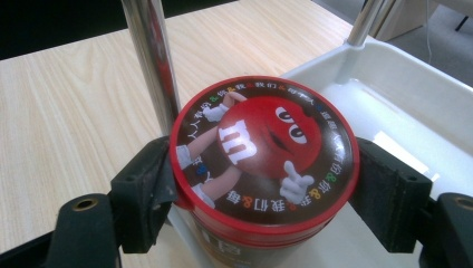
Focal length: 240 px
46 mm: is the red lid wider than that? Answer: Yes
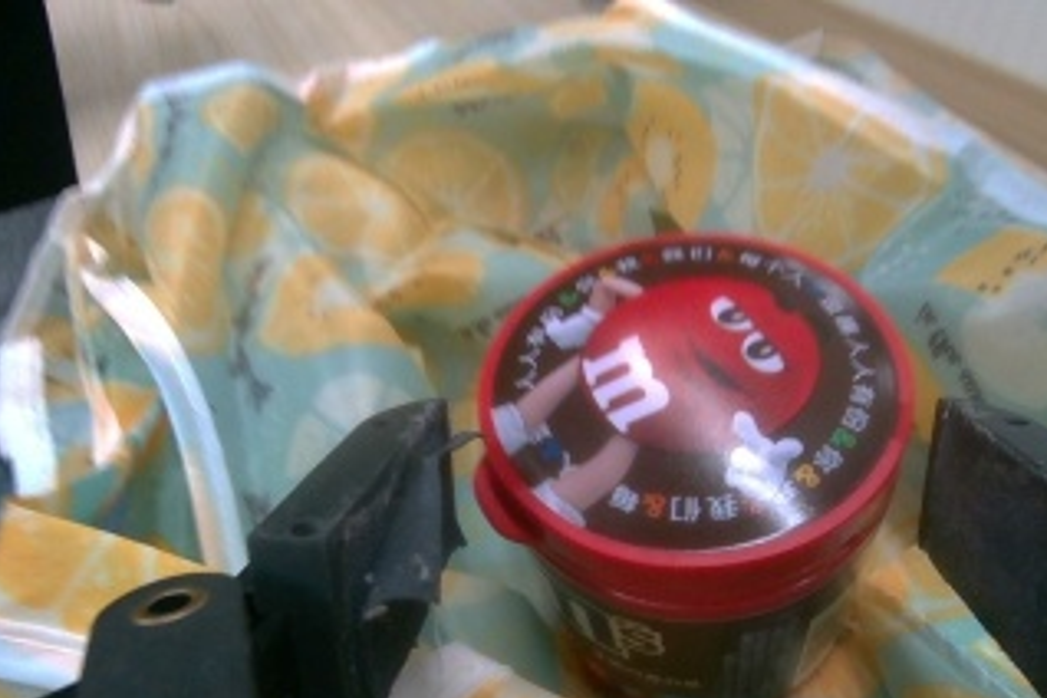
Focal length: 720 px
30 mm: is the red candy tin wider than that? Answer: Yes
